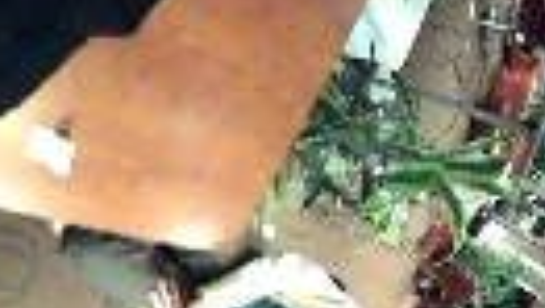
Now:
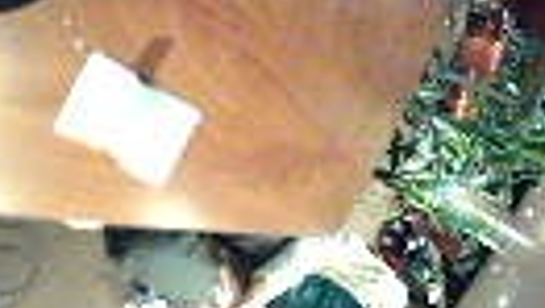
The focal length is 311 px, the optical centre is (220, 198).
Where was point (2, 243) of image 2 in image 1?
[2, 243]
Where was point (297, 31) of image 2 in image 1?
[66, 85]
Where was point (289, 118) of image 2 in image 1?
[82, 142]
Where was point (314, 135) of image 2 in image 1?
[122, 154]
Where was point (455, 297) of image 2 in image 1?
out of view
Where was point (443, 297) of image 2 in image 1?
out of view
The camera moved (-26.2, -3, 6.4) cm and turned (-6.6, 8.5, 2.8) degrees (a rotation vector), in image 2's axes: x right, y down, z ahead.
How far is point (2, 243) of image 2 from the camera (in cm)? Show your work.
Match in image 1: (2, 243)
Lens distortion: too large to triangulate
Estimated depth ≈ 86.0 cm
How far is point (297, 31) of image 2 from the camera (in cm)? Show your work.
Match in image 1: (66, 85)
Lens distortion: too large to triangulate
Estimated depth ≈ 19.1 cm
